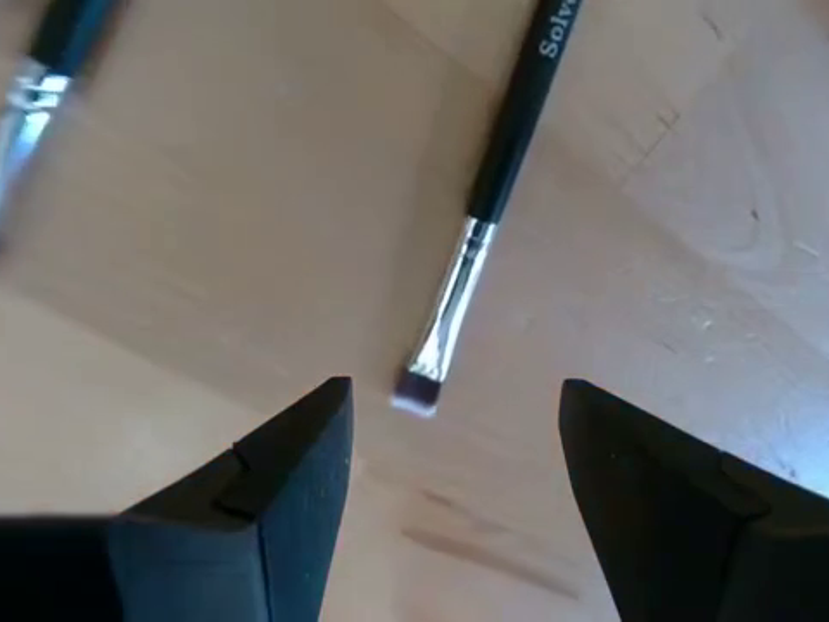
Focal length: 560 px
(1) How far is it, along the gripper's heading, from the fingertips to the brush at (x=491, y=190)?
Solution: 2.2 cm.
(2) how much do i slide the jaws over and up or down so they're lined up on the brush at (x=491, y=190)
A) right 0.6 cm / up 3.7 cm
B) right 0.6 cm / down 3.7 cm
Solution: A
